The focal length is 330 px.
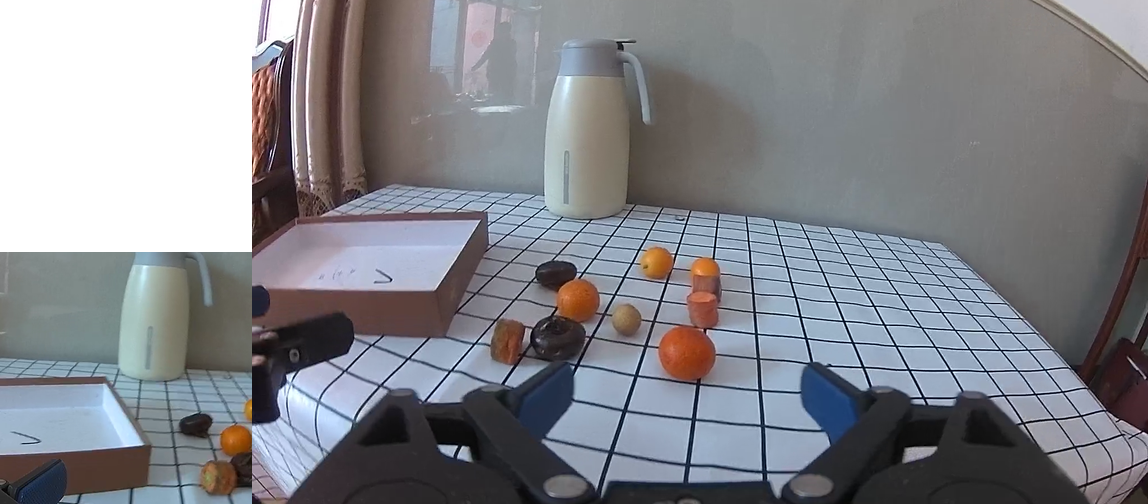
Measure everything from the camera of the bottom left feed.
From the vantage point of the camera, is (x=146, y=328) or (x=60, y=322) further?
(x=60, y=322)

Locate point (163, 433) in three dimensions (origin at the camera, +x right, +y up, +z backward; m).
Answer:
(0.048, -0.071, -0.427)

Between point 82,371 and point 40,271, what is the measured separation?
259 millimetres

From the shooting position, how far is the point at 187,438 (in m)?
0.412

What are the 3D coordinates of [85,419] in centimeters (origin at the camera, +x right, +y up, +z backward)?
(-5.6, -5.6, -44.9)

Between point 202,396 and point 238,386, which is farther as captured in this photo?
point 238,386

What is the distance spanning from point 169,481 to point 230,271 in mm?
533

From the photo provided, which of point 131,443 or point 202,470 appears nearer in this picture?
point 202,470

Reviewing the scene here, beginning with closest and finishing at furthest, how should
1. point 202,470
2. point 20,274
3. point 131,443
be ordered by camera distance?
point 202,470
point 131,443
point 20,274

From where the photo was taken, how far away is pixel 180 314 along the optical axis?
60.7cm

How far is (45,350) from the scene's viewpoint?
0.764 m

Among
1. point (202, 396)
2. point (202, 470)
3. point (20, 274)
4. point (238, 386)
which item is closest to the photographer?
point (202, 470)

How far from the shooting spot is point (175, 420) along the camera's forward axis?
465 millimetres

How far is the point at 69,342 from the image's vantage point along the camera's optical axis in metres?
0.756

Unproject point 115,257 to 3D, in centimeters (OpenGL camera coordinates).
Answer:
(-2.8, 26.4, -70.0)

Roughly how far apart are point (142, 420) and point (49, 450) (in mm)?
149

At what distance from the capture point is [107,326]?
74.0 cm

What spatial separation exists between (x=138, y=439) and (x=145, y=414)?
0.521 feet

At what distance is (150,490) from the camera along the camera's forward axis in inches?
12.06

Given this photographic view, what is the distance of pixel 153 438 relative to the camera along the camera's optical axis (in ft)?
1.349

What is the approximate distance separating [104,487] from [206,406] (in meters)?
0.271

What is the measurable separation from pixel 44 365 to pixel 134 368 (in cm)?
20.6

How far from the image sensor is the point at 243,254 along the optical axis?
26.48 inches
